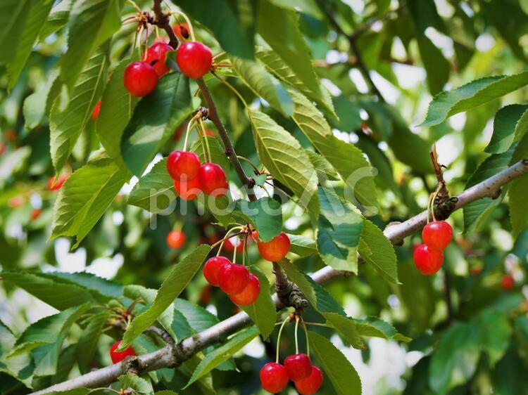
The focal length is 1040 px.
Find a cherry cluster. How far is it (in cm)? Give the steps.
Position in the image: (196, 176)
Edges: (167, 162), (227, 191)
Size in the image = √((227 - 167)² + (191 - 162)²) = 67 px
Physical size ≈ 3.9 cm
Depth = focal length · physical size / size in the image = 1040 · 3.9 / 67 = 60.5 cm
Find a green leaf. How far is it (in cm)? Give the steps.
Position in the image: (76, 109)
Edges: (53, 166), (104, 50)
Size in the image = √((104 - 53)² + (166 - 50)²) = 127 px
Physical size ≈ 7.5 cm
Depth = focal length · physical size / size in the image = 1040 · 7.5 / 127 = 61.4 cm
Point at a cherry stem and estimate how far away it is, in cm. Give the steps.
Position in the image: (279, 339)
Edges: (275, 363), (286, 316)
Size in the image = √((286 - 275)² + (363 - 316)²) = 48 px
Physical size ≈ 3.3 cm
Depth = focal length · physical size / size in the image = 1040 · 3.3 / 48 = 71.5 cm
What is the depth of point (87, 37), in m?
0.544
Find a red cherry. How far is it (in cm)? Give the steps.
Position in the image: (194, 59)
Edges: (184, 42), (203, 76)
Size in the image = √((203 - 184)² + (76 - 42)²) = 39 px
Physical size ≈ 2.1 cm
Depth = focal length · physical size / size in the image = 1040 · 2.1 / 39 = 56.0 cm
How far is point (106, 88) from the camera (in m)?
0.614
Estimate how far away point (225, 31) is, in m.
0.511
